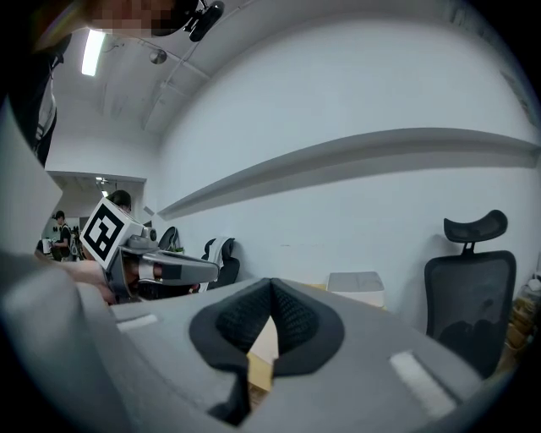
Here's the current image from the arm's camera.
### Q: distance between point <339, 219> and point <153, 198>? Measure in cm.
292

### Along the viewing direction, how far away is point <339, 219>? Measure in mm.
662

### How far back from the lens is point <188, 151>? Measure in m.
1.21

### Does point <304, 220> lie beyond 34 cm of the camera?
Yes.

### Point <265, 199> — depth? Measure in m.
0.89

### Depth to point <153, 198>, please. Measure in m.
1.91

